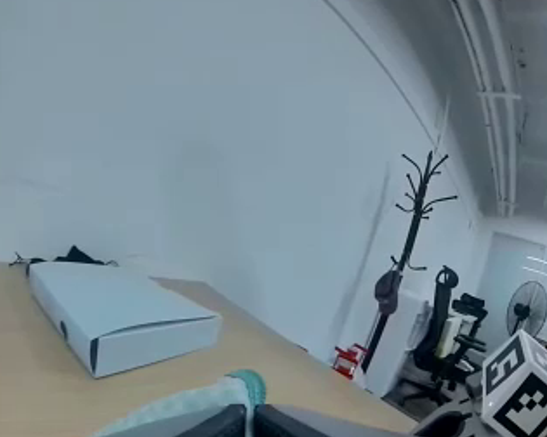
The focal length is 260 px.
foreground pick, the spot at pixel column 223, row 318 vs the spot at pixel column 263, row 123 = The spot at pixel column 223, row 318
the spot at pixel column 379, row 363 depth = 1.700 m
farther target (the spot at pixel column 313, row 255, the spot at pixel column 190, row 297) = The spot at pixel column 313, row 255
